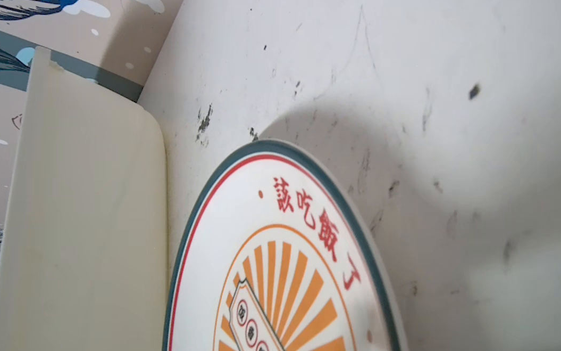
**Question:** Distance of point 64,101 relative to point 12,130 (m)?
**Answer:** They're about 0.346 meters apart.

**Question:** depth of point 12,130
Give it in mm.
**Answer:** 560 millimeters or so.

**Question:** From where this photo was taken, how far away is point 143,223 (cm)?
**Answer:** I'd estimate 27.9 centimeters.

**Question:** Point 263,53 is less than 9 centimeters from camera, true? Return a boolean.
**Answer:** false

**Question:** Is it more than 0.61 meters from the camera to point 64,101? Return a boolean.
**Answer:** false

